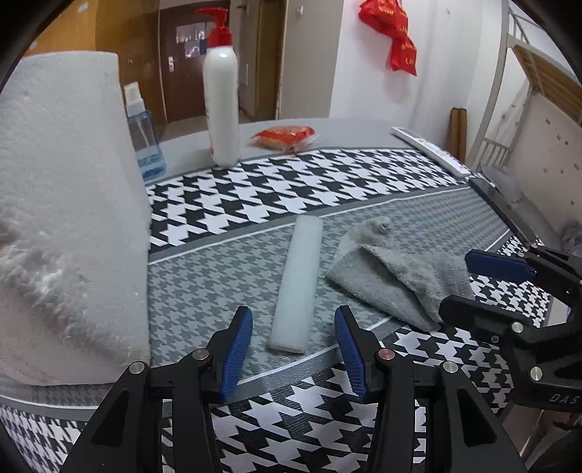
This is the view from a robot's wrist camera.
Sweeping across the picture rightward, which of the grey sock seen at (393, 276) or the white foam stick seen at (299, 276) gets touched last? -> the grey sock
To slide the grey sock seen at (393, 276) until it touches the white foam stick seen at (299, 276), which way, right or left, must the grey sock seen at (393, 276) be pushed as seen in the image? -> left
